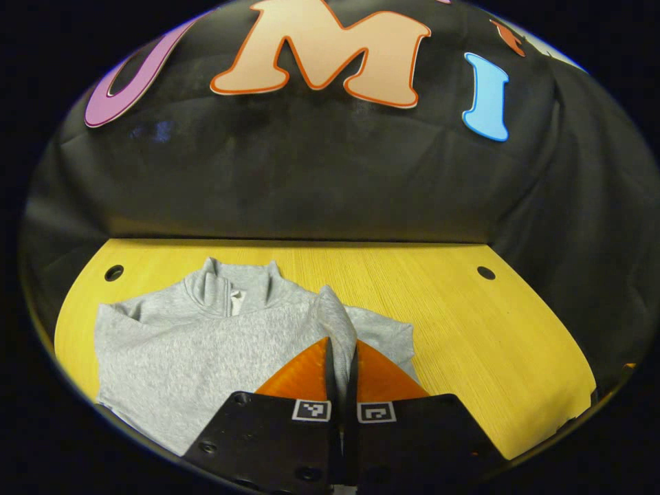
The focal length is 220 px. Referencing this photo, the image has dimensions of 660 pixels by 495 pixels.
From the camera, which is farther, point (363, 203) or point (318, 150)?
point (363, 203)

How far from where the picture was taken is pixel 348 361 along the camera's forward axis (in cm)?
11.2

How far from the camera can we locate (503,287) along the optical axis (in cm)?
37.4

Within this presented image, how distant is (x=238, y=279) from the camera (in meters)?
0.328

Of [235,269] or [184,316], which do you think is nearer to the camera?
[184,316]

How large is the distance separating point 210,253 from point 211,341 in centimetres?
23.2

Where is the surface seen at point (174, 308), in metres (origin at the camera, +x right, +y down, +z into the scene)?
(-0.229, 0.098, 0.251)

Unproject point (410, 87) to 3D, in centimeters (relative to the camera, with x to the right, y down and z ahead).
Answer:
(12.5, -30.2, 25.3)

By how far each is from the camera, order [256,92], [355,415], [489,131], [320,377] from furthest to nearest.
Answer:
[489,131], [256,92], [320,377], [355,415]

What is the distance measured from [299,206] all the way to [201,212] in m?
0.197

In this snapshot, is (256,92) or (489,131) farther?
(489,131)

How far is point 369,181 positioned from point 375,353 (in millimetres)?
314

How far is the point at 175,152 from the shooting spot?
0.913ft

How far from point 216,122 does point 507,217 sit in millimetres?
688

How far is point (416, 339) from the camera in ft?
0.875

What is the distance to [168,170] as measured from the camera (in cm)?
29.4

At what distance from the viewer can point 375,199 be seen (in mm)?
383

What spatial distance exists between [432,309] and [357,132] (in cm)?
34.7

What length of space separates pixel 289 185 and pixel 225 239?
19.4 centimetres

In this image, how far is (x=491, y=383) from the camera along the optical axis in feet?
0.619

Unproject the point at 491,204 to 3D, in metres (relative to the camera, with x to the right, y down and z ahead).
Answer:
(0.383, -0.120, 0.415)

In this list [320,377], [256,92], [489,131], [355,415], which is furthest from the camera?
[489,131]

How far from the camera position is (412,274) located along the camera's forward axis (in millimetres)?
391
